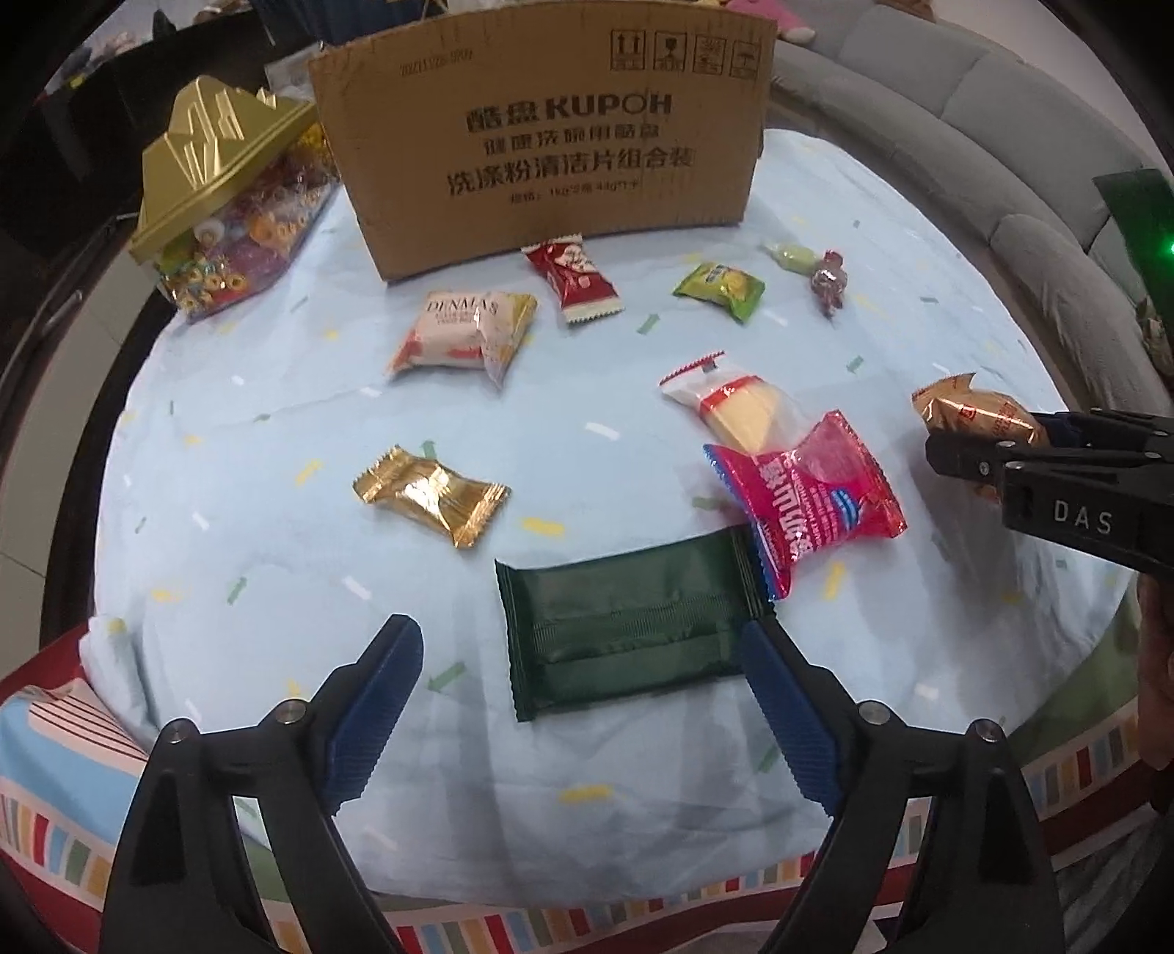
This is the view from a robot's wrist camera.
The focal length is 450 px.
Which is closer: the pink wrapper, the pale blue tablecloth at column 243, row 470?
The pink wrapper
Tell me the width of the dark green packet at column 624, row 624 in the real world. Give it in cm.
4.8 cm
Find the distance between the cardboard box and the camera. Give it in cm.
17.1 cm
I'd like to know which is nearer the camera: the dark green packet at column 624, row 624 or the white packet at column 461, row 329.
The dark green packet
